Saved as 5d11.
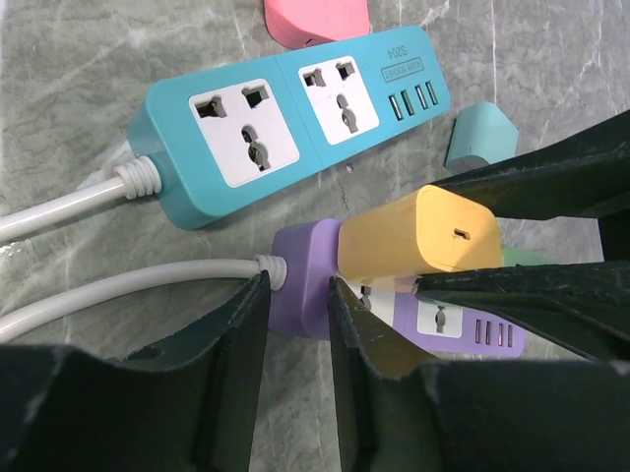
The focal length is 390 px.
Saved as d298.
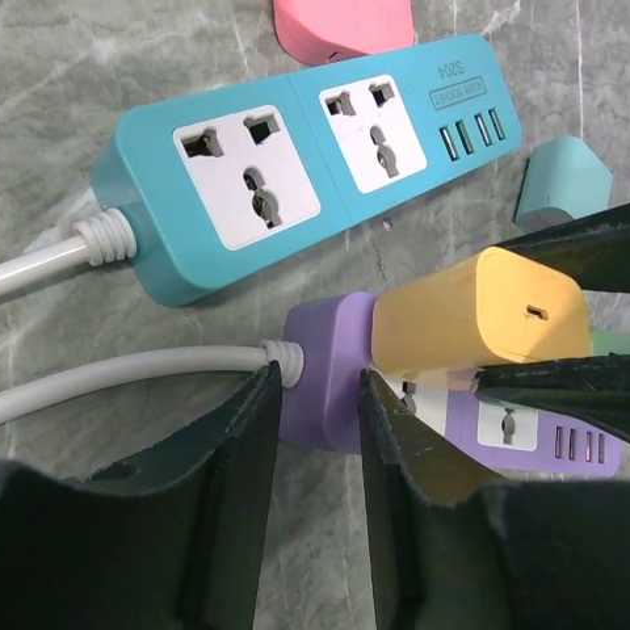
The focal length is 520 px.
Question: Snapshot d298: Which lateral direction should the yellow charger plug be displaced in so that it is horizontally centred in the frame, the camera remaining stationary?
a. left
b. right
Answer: a

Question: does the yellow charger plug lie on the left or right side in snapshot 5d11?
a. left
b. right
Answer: b

